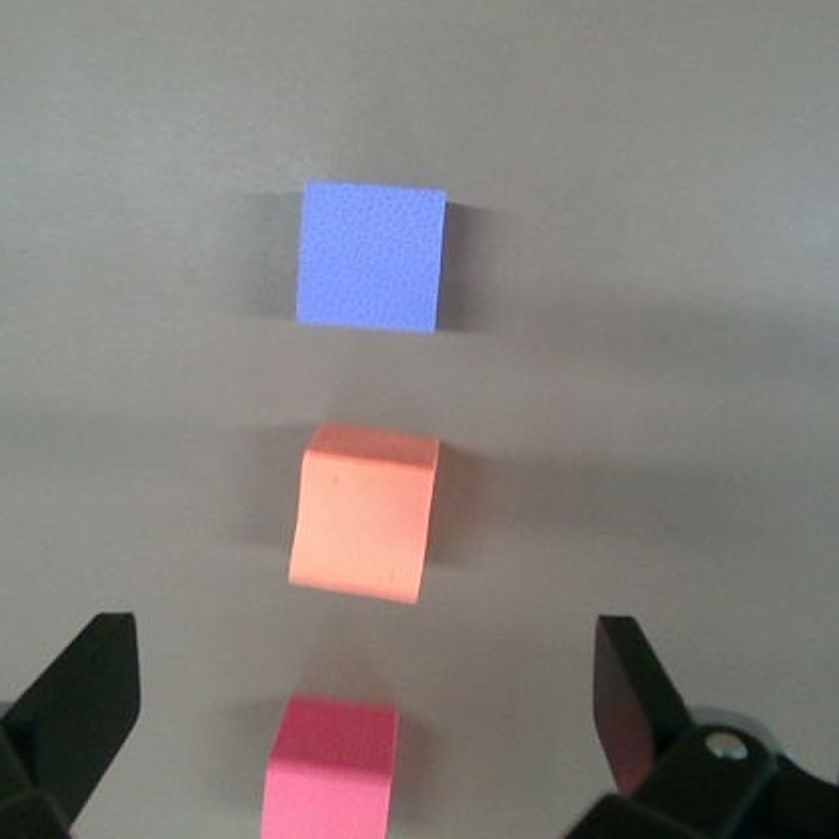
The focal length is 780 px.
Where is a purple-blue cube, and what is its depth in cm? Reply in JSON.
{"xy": [373, 255], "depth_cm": 32.8}
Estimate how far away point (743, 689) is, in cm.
41.4
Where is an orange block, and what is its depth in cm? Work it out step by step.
Pixel: (363, 513)
Edge pixels: (299, 502), (428, 521)
Size in the image = √((428 - 299)² + (521 - 502)²) = 130 px
True size ≈ 5.7 cm
Depth = focal length · true size / size in the image = 780 · 5.7 / 130 = 34.2 cm
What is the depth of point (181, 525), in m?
0.410
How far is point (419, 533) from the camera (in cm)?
34.0
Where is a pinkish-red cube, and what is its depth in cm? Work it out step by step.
Pixel: (333, 771)
Edge pixels: (270, 764), (393, 779)
Size in the image = √((393 - 270)² + (779 - 764)²) = 124 px
True size ≈ 6.0 cm
Depth = focal length · true size / size in the image = 780 · 6.0 / 124 = 37.7 cm
